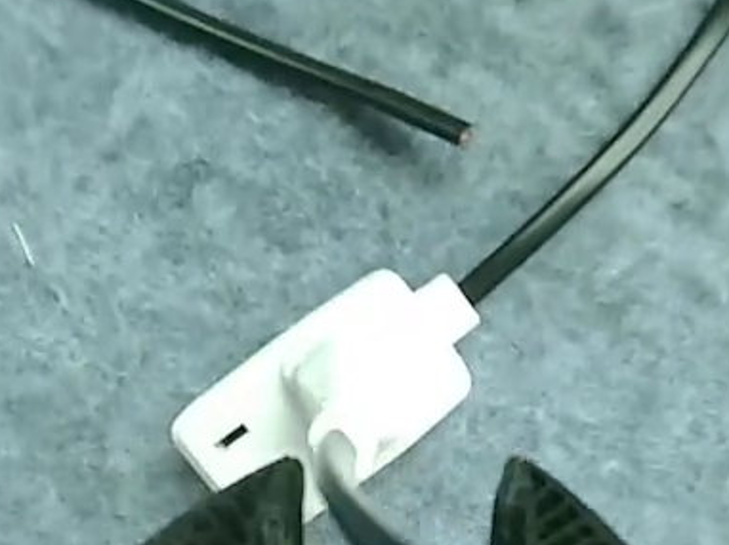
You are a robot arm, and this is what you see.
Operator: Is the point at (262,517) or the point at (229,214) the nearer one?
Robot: the point at (262,517)
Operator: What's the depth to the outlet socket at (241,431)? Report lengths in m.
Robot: 0.152 m
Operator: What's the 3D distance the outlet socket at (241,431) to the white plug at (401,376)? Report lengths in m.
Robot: 0.031 m
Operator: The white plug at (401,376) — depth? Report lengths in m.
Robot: 0.147 m
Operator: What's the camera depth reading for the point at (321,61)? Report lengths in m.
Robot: 0.162 m
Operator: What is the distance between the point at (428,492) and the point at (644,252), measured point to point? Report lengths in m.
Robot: 0.063 m
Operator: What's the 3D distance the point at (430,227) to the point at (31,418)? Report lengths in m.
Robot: 0.087 m
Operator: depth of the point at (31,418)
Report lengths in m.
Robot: 0.169 m
